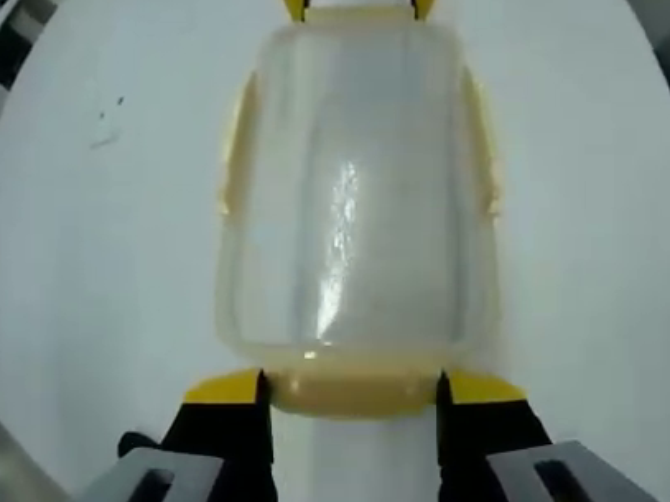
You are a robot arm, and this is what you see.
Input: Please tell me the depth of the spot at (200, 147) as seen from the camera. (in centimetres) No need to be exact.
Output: 28 centimetres.
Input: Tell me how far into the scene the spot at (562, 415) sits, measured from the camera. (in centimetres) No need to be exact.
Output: 18 centimetres.
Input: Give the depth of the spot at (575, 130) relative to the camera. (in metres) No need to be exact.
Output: 0.21 metres.
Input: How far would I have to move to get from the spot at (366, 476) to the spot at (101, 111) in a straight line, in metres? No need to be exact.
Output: 0.47 metres.
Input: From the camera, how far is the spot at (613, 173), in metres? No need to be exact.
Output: 0.19 metres.
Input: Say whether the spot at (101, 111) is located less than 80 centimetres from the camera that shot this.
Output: Yep.
